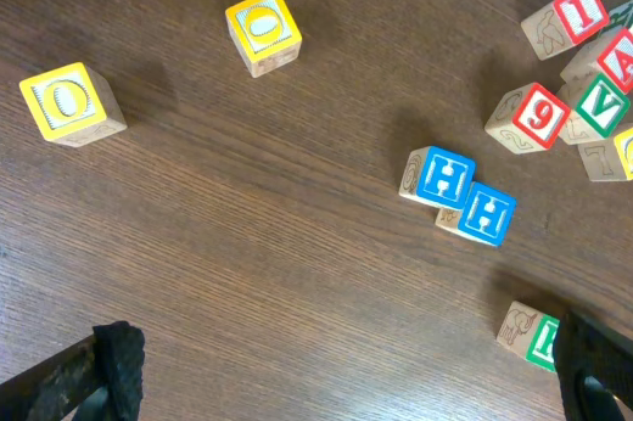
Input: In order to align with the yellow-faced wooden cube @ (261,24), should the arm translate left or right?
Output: left
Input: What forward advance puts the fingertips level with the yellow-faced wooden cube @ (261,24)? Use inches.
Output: ~6.0 in
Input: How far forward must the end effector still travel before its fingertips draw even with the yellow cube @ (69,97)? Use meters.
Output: ~0.121 m
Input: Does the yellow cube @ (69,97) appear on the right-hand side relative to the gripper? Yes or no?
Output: no
